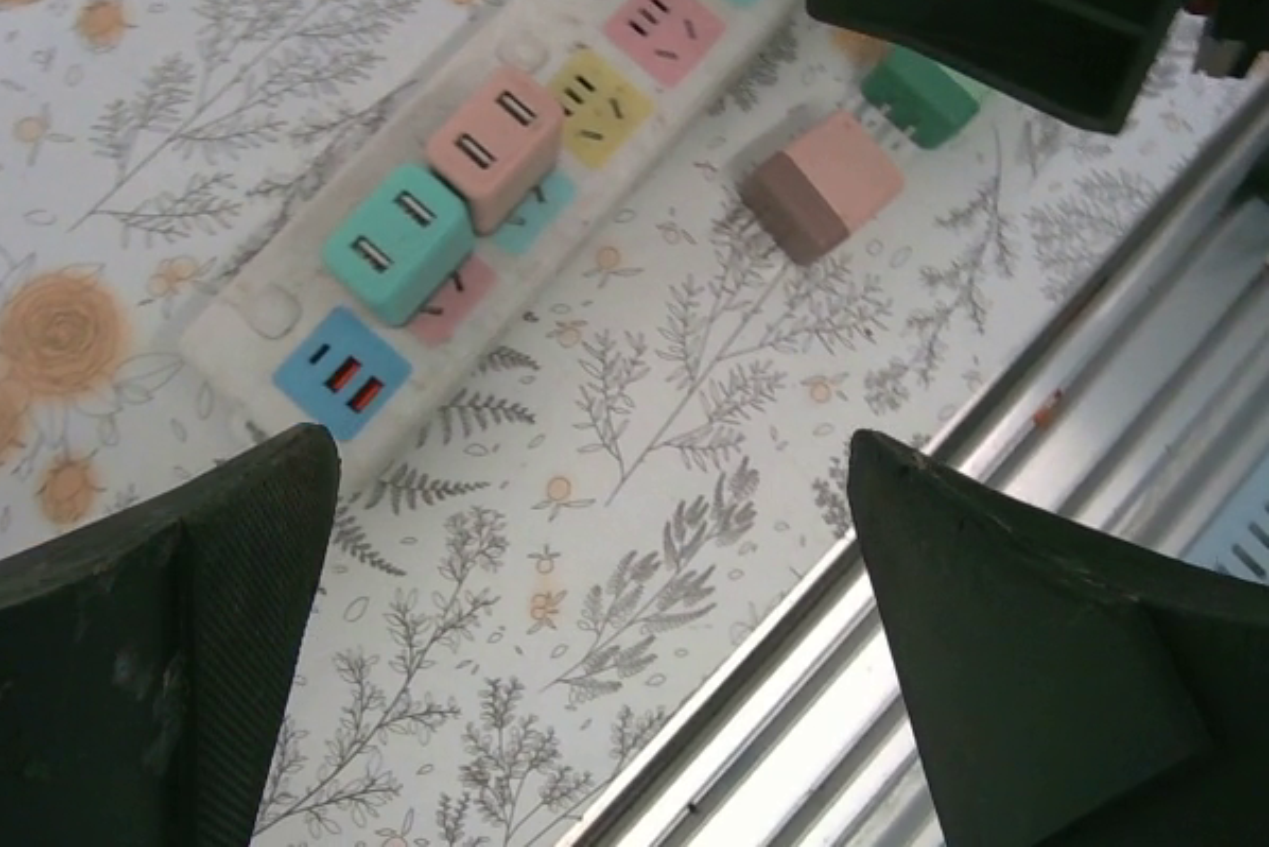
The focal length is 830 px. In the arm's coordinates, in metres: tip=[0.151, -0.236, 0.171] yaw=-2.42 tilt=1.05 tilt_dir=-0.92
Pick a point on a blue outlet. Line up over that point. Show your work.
Blue outlet: pixel (342, 374)
Spot straight below the gripper: (545, 467)
Offset right in the image ≈ -0.069 m
Offset up in the image ≈ 0.029 m
Image right, in the arm's axes = (cos(yaw), sin(yaw)) = (cos(-2.42), sin(-2.42)) = (-0.751, -0.661)
Image up, in the arm's axes = (-sin(yaw), cos(yaw)) = (0.661, -0.751)
Move = offset right × image right + offset up × image up = -0.069 × (-0.751, -0.661) + 0.029 × (0.661, -0.751) = (0.071, 0.024) m
Target = tip + move = (0.151, -0.236) + (0.071, 0.024) = (0.222, -0.212) m
Length of the move = √(0.071² + 0.024²) = 0.075 m
Lined up already (within 0.02 m)? 0.075 ≥ 0.02, so no
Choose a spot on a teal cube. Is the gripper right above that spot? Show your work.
Teal cube: pixel (408, 236)
Spot straight below the gripper: (545, 467)
Offset right in the image ≈ -0.044 m
Offset up in the image ≈ 0.062 m
Image right, in the arm's axes = (cos(yaw), sin(yaw)) = (cos(-2.42), sin(-2.42)) = (-0.751, -0.661)
Image up, in the arm's axes = (-sin(yaw), cos(yaw)) = (0.661, -0.751)
Move = offset right × image right + offset up × image up = -0.044 × (-0.751, -0.661) + 0.062 × (0.661, -0.751) = (0.074, -0.017) m
Target = tip + move = (0.151, -0.236) + (0.074, -0.017) = (0.225, -0.253) m
Length of the move = √(0.074² + (-0.017)²) = 0.076 m
Lined up (within 0.02 m)? 0.076 ≥ 0.02, so no
